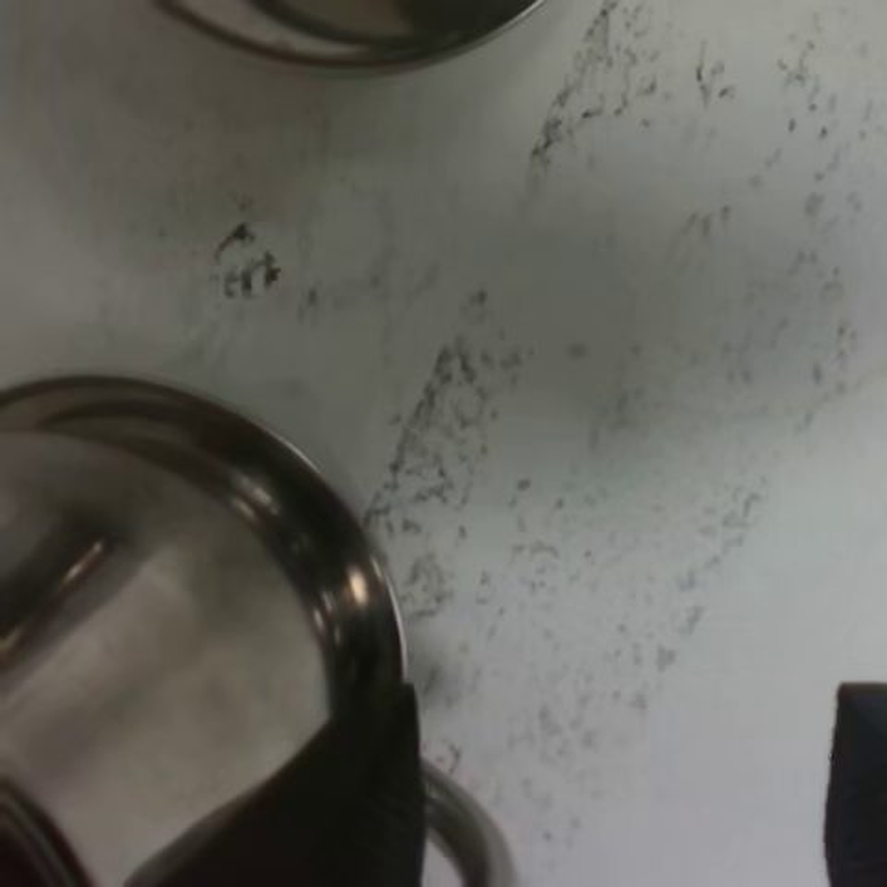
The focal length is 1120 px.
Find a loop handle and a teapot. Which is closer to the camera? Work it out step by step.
Loop handle: pixel (472, 841), depth ≈ 20.5 cm
Teapot: pixel (169, 631), depth ≈ 15.1 cm
Depths: 15.1 < 20.5
Closer: teapot
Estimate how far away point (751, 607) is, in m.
0.188
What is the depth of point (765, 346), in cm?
17.6
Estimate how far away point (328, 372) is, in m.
0.184
